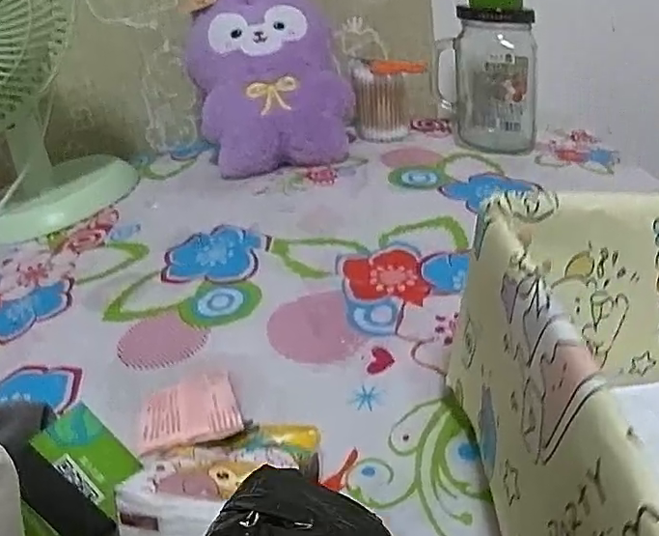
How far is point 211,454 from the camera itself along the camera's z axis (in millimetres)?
188

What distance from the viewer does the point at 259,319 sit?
33.2 centimetres

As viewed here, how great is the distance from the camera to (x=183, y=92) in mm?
642

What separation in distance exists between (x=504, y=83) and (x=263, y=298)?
1.068ft

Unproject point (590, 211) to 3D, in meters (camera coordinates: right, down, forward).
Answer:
(0.094, -0.025, 0.203)

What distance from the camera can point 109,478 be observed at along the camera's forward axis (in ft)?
0.651

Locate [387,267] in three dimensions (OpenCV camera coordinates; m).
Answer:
(0.036, -0.001, 0.371)

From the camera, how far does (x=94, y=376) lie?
0.979 ft

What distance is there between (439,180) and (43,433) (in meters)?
0.381

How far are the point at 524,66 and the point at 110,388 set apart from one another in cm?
44.9

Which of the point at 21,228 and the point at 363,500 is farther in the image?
the point at 21,228

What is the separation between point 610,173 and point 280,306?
358 millimetres

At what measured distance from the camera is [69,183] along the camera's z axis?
545mm

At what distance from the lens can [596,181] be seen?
0.494 m

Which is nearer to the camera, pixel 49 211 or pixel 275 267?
pixel 275 267

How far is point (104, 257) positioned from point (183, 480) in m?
0.306

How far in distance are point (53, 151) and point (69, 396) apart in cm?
46.1

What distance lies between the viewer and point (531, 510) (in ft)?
0.495

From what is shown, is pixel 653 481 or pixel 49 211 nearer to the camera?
pixel 653 481

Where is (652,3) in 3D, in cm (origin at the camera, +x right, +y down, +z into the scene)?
(40.0, -36.2, 62.1)

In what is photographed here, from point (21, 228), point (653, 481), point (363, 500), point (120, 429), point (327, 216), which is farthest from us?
point (21, 228)

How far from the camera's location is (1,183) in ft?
2.143

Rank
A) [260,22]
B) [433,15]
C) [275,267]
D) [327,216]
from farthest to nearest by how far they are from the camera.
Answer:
[433,15] > [260,22] > [327,216] > [275,267]
